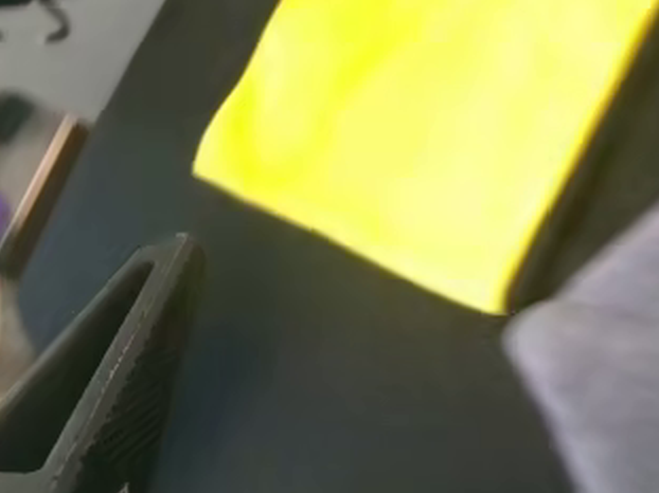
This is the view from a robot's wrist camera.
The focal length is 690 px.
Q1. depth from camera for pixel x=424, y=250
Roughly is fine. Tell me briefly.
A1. Pixel x=424, y=250 sits 36 cm from the camera.

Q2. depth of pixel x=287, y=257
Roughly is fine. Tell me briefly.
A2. Pixel x=287, y=257 appears at a camera distance of 43 cm.

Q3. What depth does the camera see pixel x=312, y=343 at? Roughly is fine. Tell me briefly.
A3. Measured from the camera, pixel x=312, y=343 is 39 cm away.

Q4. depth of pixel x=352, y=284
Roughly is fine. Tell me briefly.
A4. The z-distance from the camera to pixel x=352, y=284 is 39 cm.

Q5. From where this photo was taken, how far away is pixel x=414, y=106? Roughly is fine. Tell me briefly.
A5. The picture puts pixel x=414, y=106 at a depth of 40 cm.

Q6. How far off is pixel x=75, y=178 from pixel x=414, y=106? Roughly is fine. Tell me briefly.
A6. distance from pixel x=414, y=106 to pixel x=75, y=178 is roughly 40 cm

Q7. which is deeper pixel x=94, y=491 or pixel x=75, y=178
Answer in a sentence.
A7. Out of pixel x=94, y=491 and pixel x=75, y=178, the one further from the camera is pixel x=75, y=178.

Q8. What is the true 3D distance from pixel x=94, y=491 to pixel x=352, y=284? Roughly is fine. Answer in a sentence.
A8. Pixel x=352, y=284 lies at a distance from pixel x=94, y=491 of about 31 cm.

